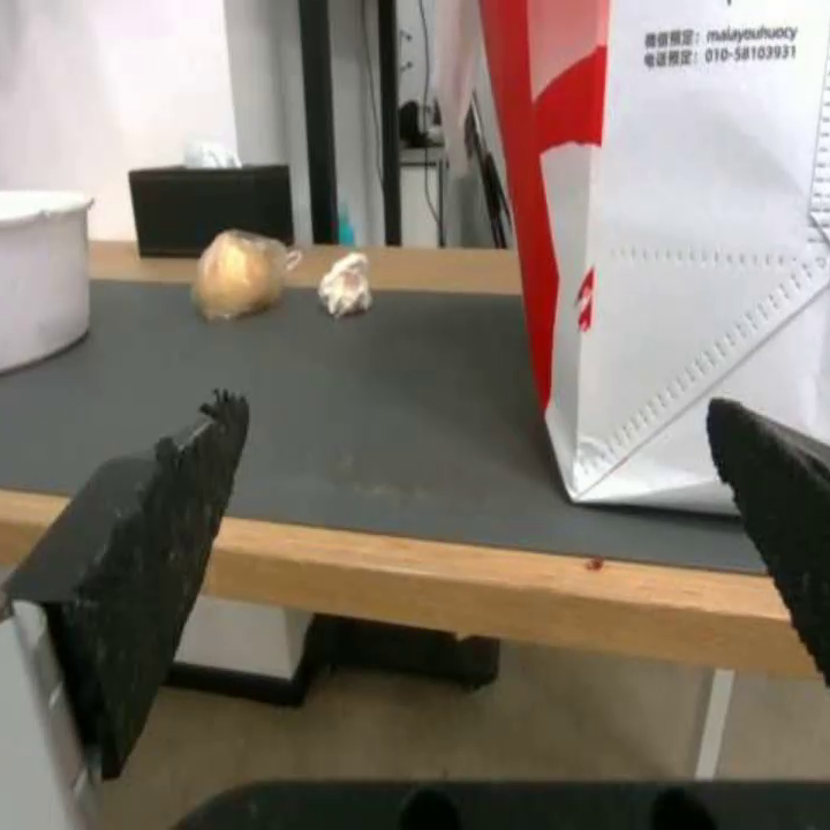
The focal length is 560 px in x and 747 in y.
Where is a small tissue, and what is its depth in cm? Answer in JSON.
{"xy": [345, 286], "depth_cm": 57.4}
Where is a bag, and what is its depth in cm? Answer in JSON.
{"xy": [748, 182], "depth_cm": 23.4}
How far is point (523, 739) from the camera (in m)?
1.154
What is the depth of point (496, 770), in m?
1.095
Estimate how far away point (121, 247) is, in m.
0.942
